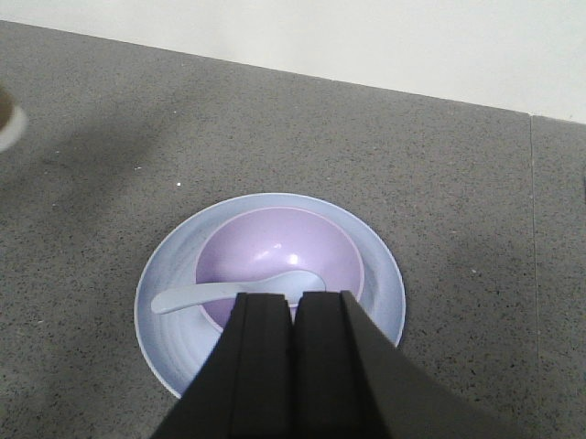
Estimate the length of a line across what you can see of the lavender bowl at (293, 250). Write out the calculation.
Actual span ~ 12.6 cm
Edge pixels: (206, 241), (360, 257)
Span in pixels = sqrt((360 - 206)**2 + (257 - 241)**2) = 155 px
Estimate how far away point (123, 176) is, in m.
0.52
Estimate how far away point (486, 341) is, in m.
0.38
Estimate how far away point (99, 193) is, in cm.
49.9
